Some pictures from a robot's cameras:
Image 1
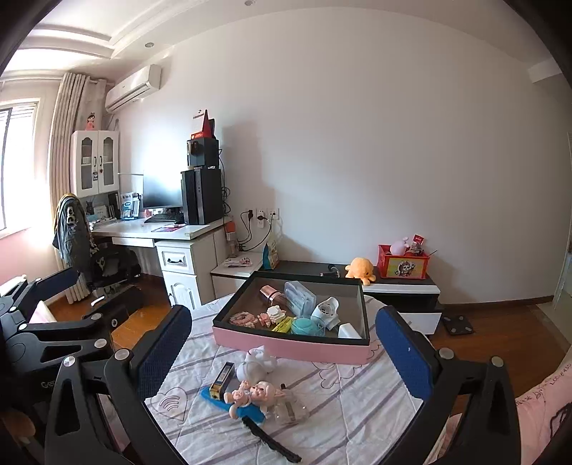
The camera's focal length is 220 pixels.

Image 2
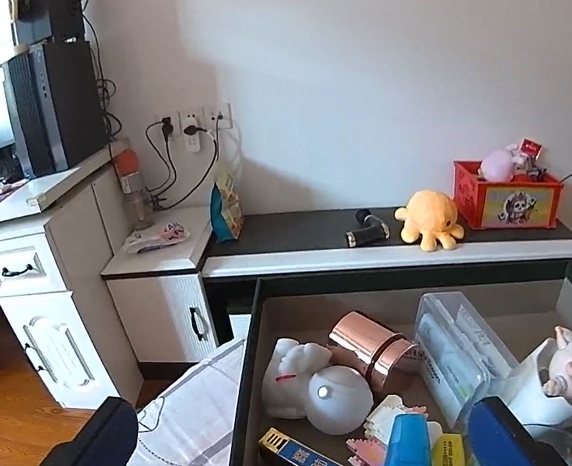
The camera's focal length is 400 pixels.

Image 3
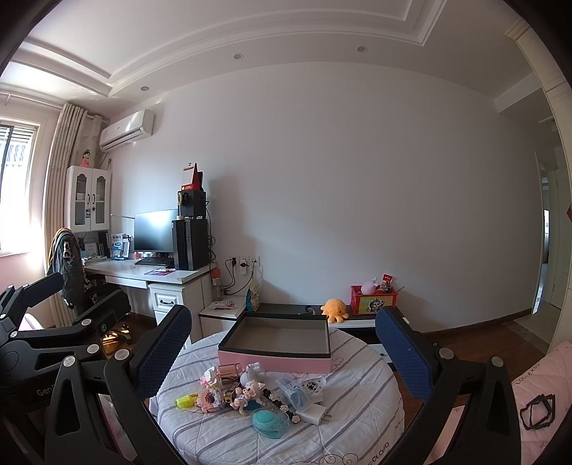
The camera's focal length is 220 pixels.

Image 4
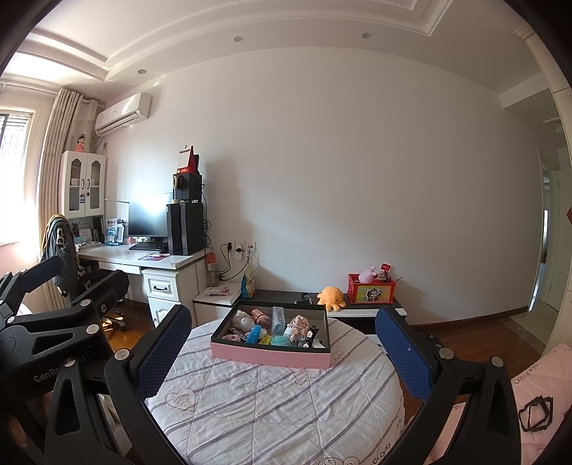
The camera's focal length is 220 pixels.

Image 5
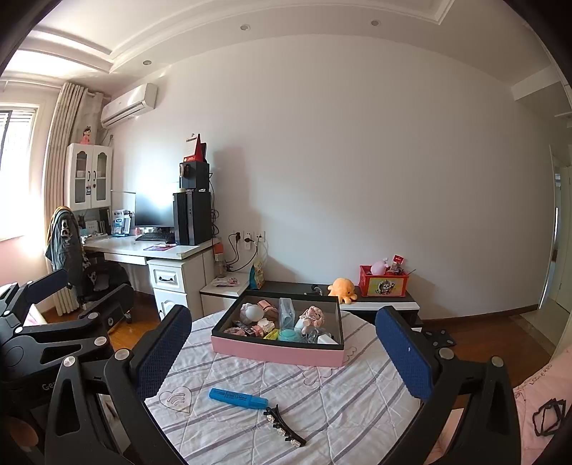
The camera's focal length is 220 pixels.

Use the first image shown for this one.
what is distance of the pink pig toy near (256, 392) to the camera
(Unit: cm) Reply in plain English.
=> Roughly 23 centimetres from the viewpoint.
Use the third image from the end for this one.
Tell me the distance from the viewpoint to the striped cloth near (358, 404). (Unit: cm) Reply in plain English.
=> Around 33 centimetres.
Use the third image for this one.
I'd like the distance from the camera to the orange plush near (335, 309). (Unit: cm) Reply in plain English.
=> Depth: 139 centimetres.
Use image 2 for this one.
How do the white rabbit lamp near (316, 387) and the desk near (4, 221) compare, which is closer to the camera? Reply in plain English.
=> The white rabbit lamp.
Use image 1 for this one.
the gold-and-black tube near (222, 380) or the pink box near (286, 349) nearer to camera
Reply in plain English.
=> The gold-and-black tube is nearer.
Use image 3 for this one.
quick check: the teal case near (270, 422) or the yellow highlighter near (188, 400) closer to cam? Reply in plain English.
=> The teal case, it seems.
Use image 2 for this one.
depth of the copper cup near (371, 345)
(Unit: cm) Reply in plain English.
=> The copper cup near (371, 345) sits about 24 centimetres away.
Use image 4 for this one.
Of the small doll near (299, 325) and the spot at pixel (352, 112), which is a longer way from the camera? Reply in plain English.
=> The spot at pixel (352, 112), by depth.
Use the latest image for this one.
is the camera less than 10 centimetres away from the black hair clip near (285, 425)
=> no
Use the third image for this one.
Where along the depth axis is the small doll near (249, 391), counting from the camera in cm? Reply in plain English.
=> It's about 35 centimetres away.
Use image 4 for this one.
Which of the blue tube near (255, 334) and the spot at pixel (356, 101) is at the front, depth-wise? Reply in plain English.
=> The blue tube near (255, 334) is in front.
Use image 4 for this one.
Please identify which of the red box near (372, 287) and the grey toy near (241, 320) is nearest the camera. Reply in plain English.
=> Should be the grey toy.
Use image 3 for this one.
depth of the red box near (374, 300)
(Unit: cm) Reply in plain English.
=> It's roughly 143 centimetres from the lens.
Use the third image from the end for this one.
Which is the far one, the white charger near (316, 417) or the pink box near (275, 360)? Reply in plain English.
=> My answer is the pink box.
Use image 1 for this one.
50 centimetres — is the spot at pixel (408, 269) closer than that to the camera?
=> no
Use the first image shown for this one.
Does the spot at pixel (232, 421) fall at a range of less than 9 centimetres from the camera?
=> no
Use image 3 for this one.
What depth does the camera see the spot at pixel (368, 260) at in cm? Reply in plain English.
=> 161 centimetres from the camera.
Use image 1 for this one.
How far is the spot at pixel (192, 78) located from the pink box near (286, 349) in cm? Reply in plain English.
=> Around 212 centimetres.
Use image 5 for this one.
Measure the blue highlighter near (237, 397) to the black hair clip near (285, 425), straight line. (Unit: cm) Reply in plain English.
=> approx 9 centimetres
